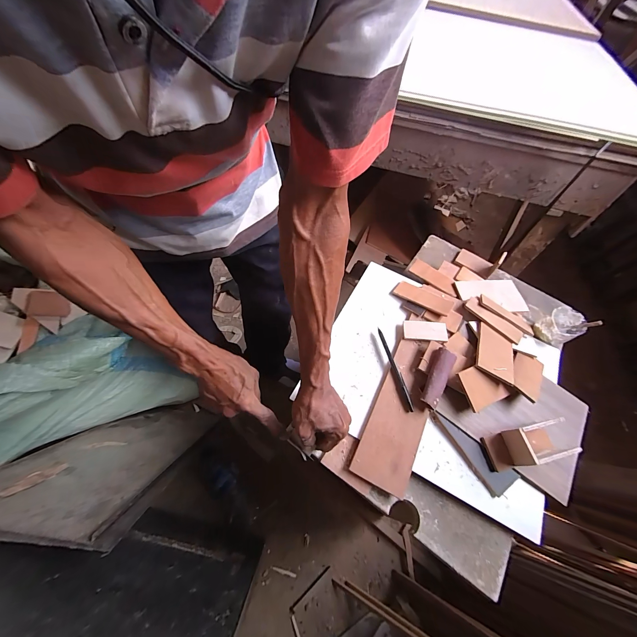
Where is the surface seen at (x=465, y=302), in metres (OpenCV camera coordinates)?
(0.294, -0.032, 0.558)

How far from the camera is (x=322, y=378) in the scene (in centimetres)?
37.4

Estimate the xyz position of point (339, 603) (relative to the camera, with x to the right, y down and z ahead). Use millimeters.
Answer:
(56, 763, 749)

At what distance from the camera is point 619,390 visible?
46.57 inches

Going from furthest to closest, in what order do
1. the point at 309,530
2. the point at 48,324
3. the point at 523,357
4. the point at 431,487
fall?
1. the point at 309,530
2. the point at 48,324
3. the point at 523,357
4. the point at 431,487

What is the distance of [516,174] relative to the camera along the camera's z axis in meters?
0.771

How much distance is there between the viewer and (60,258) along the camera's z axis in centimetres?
25.4

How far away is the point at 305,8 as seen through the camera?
16.5 cm

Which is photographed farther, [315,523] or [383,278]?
[315,523]

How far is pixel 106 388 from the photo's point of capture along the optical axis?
70.6cm

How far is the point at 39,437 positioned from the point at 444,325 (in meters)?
0.886

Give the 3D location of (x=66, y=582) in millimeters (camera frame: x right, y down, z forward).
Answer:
(-325, 341, 361)

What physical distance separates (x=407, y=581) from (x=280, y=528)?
14.82 inches

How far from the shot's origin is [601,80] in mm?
878

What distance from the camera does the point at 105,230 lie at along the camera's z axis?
28.9 centimetres

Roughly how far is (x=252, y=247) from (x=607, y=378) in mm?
1626

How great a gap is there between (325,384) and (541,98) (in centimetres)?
138.4

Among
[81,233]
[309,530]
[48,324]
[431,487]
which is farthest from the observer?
[309,530]

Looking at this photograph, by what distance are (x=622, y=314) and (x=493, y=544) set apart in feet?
4.778

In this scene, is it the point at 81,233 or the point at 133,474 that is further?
the point at 133,474

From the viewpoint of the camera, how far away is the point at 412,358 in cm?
49.2

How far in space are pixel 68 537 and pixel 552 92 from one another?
5.734 ft

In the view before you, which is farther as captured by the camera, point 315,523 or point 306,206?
point 315,523
